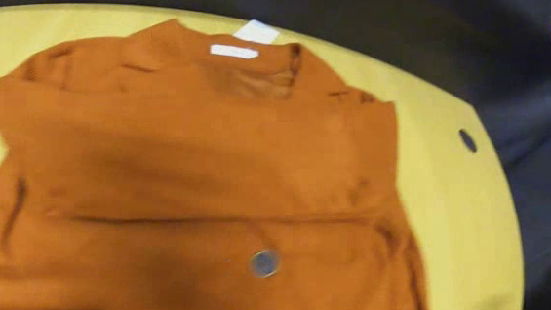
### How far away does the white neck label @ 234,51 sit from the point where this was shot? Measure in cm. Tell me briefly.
Maybe 37.5 centimetres.

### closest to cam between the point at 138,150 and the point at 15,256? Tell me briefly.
Looks like the point at 15,256.

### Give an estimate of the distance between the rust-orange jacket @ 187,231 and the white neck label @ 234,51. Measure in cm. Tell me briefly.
Just about 26.3 centimetres.

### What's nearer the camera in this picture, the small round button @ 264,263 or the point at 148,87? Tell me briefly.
Going with the small round button @ 264,263.

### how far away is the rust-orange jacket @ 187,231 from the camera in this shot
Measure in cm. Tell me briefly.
Close to 23.0 centimetres.

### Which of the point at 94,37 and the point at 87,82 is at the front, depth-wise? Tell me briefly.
Should be the point at 87,82.

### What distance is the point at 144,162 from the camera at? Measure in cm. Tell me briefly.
Looks like 25.0 centimetres.

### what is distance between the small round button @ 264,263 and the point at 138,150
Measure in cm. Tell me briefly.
Just about 15.4 centimetres.

